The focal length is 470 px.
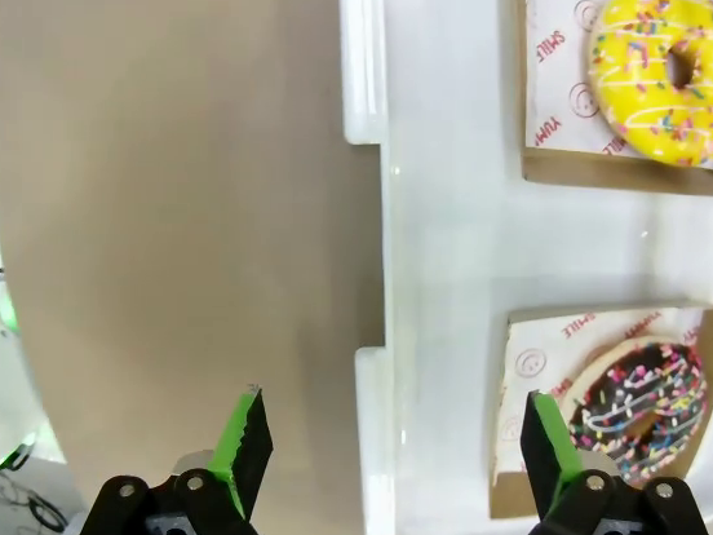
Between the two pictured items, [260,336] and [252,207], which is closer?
[252,207]

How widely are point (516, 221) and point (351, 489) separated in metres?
0.201

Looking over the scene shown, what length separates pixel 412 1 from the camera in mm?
197

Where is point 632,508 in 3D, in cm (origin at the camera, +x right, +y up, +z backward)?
(6.0, -5.3, -8.0)

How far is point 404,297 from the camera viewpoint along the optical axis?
23.8cm

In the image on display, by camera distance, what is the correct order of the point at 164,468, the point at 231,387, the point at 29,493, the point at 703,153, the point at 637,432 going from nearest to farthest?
1. the point at 703,153
2. the point at 637,432
3. the point at 231,387
4. the point at 164,468
5. the point at 29,493

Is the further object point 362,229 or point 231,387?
point 231,387

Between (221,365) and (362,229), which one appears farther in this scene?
(221,365)

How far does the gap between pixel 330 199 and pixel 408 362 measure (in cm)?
9.6

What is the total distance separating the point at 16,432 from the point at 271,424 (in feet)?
1.178

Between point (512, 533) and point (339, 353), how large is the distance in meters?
0.185

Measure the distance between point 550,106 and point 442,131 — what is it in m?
0.056

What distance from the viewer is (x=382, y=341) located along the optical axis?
0.840 feet

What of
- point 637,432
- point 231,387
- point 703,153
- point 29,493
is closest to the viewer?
point 703,153

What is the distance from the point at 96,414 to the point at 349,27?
291 millimetres

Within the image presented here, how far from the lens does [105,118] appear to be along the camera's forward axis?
0.226 meters

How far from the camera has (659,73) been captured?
0.550ft

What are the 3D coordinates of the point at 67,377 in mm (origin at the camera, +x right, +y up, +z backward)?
(-202, -75, -277)

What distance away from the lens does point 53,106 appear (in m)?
0.225

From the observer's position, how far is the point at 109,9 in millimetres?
208

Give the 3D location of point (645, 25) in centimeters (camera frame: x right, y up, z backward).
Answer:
(12.9, 11.1, -16.3)

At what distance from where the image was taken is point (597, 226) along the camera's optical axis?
0.734 ft

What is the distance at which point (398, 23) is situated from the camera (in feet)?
0.655
